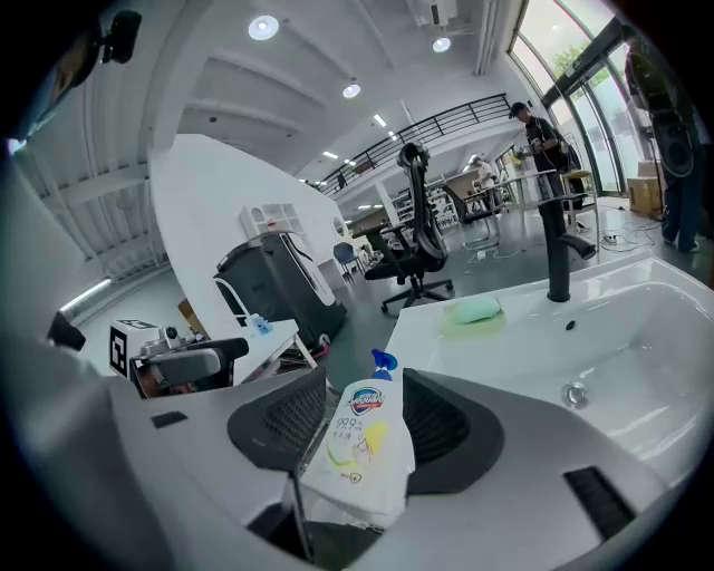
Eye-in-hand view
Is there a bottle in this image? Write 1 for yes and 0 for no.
1

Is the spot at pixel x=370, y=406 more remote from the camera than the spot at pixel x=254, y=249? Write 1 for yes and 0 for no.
0

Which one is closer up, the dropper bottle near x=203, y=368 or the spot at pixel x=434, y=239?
not visible

